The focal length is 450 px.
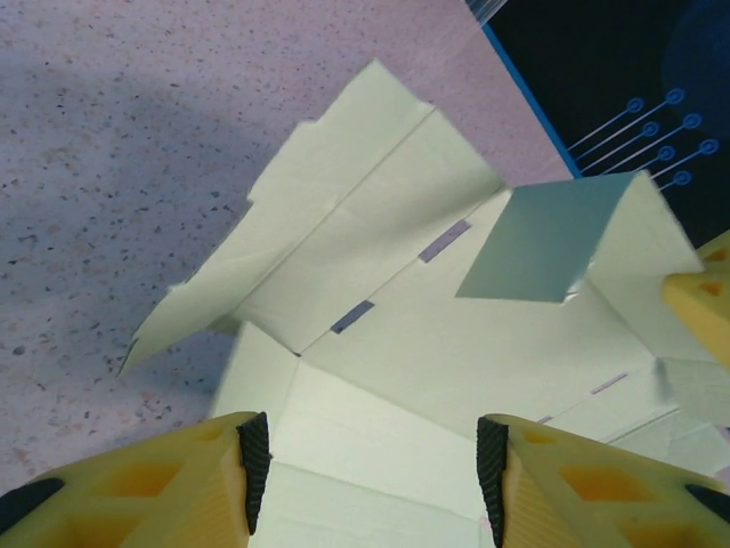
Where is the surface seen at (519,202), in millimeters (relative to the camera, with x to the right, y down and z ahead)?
(46, -21, 133)

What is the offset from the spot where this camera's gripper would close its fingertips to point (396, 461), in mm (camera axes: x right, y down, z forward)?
(14, 55, 116)

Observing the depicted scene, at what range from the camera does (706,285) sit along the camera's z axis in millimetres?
142

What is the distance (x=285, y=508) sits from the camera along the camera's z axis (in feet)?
0.557

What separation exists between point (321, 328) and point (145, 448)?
94 mm

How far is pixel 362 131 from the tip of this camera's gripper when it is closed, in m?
0.067

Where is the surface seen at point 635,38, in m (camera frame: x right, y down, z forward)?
(0.340, -0.295, 0.552)

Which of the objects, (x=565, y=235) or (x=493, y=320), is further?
(x=493, y=320)

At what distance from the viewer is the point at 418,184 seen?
12.6cm

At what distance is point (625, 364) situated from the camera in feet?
0.699

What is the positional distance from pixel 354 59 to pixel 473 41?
10.93 inches

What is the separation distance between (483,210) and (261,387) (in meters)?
0.096

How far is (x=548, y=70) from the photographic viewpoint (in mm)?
629

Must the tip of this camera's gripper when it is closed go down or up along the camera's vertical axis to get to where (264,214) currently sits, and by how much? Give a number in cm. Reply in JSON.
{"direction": "up", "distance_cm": 4.8}

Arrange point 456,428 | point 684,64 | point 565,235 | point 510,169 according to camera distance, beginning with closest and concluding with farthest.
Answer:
point 565,235
point 456,428
point 510,169
point 684,64

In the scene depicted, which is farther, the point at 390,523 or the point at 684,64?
the point at 684,64

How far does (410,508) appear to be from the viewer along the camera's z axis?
0.689 feet

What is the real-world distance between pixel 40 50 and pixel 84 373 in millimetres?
154

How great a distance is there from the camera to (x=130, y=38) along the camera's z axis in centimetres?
23.8

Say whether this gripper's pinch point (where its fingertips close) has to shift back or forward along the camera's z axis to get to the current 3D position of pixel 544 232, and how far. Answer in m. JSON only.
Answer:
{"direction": "forward", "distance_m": 0.024}

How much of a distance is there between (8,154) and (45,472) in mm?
123

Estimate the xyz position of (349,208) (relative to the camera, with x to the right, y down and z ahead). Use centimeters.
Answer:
(-0.4, -1.8, 12.5)

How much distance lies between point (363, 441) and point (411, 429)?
0.030m

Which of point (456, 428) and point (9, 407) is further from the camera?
point (456, 428)

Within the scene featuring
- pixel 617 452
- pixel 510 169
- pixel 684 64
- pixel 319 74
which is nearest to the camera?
pixel 617 452

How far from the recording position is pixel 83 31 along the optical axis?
0.222 meters

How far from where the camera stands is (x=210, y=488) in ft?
0.209
